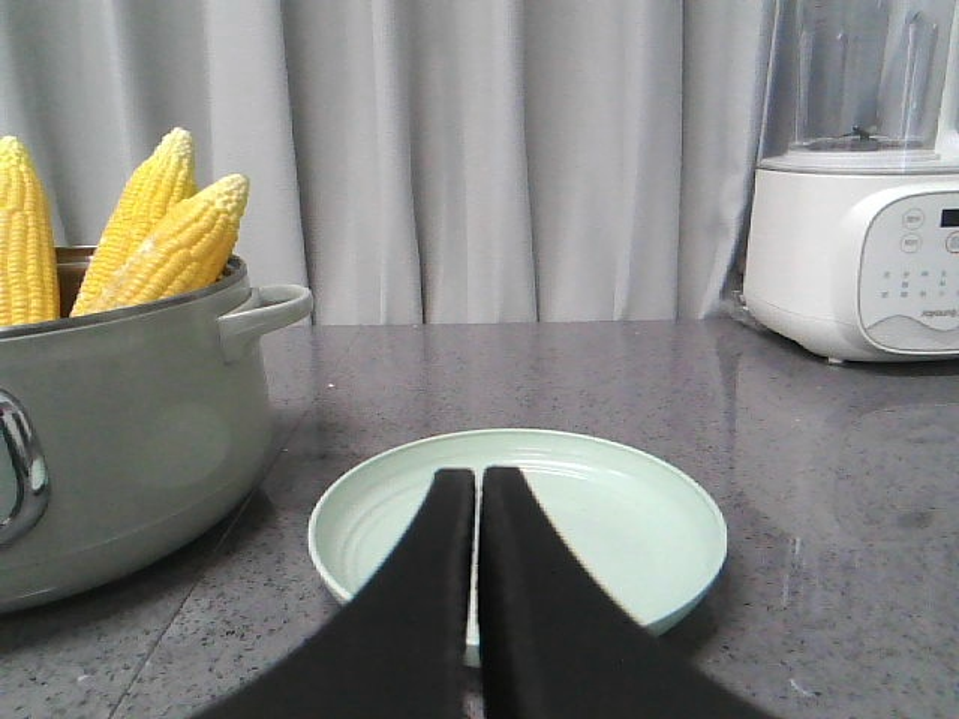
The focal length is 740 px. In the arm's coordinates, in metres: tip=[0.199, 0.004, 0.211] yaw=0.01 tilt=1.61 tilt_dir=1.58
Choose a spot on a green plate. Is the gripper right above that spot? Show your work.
Green plate: at (630, 525)
Going straight down, the gripper lands: below the image
Error right in the image ≈ 0.085 m
Error up in the image ≈ 0.227 m
Image right, in the arm's axes = (cos(yaw), sin(yaw)) = (cos(0.01), sin(0.01)) = (1.000, 0.010)
Image up, in the arm's axes = (-sin(yaw), cos(yaw)) = (-0.010, 1.000)
Move = error right × image right + error up × image up = 0.085 × (1.000, 0.010) + 0.227 × (-0.010, 1.000) = (0.083, 0.228) m
Target = tip + move = (0.199, 0.004) + (0.083, 0.228) = (0.282, 0.232) m
Distance to move = √(0.083² + 0.228²) = 0.243 m
Lined up (within 0.02 m)? 0.243 ≥ 0.02, so no
